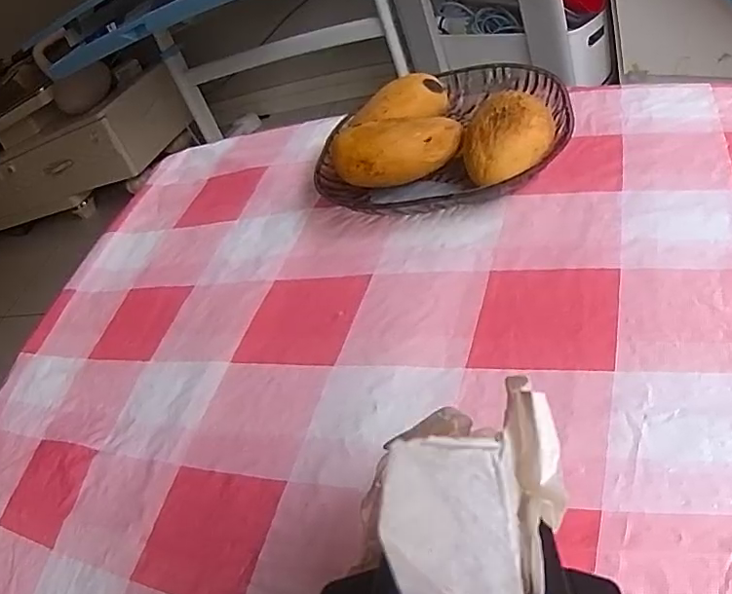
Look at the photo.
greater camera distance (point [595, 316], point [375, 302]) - Point [375, 302].
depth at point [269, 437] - 23.2 cm.
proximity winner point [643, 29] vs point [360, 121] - Point [360, 121].
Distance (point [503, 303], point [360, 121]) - 16.3 cm.
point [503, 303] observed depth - 24.0 cm.
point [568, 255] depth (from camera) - 24.7 cm.
